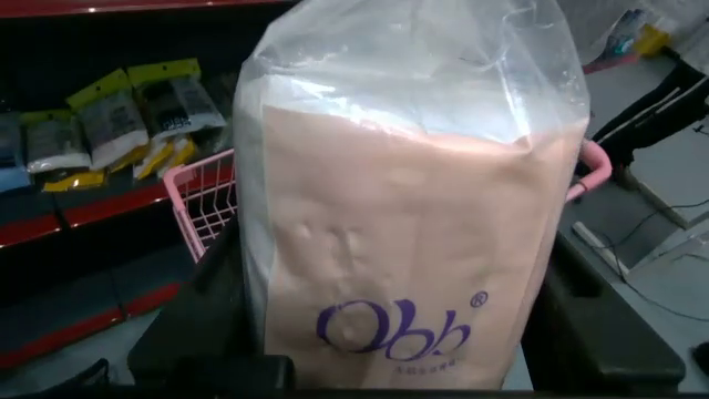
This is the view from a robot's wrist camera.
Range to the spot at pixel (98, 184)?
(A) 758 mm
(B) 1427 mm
A
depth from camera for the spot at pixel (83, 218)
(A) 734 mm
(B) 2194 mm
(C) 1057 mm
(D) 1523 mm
A
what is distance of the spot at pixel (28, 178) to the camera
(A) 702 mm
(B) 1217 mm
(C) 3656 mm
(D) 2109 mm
A
